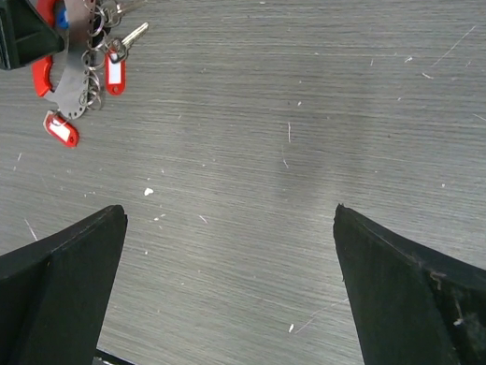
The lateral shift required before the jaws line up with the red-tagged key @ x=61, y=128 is 0.185 m to the left.
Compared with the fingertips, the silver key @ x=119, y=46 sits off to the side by 0.110 m to the left.
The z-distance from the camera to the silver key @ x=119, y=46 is 0.360 m.
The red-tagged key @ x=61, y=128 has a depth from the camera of 0.396 m.
